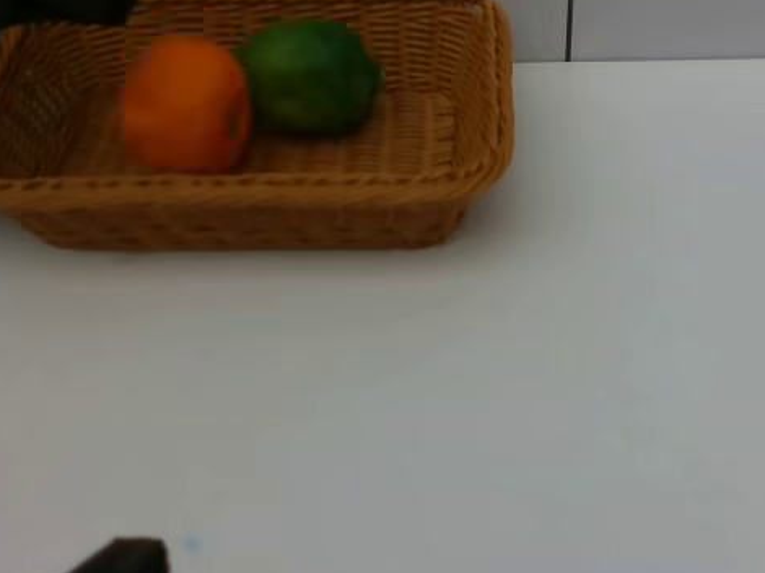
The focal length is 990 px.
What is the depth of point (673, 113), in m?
0.655
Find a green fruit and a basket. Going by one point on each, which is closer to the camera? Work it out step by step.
Green fruit: at (314, 78), depth ≈ 57.9 cm
Basket: at (394, 184), depth ≈ 50.4 cm
Comparison: 50.4 < 57.9
Answer: basket
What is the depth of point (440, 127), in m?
0.638
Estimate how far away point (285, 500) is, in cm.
44.8
